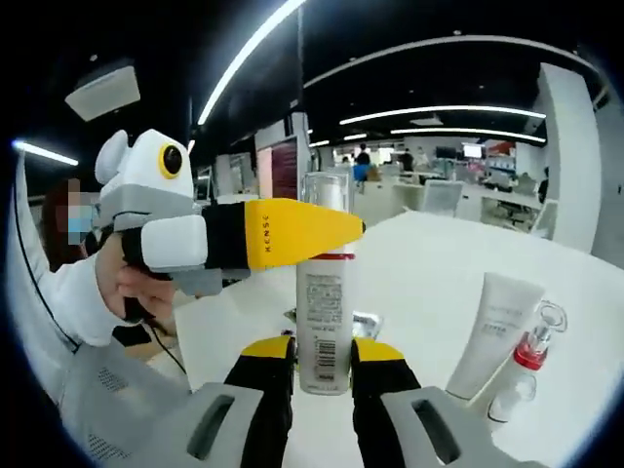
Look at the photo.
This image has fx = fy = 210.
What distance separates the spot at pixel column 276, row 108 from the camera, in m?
0.468
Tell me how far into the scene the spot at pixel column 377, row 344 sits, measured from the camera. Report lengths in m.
0.095
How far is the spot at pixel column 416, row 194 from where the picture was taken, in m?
2.413
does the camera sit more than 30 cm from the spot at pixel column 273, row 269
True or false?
True.
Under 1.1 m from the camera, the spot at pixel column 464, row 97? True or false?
False.
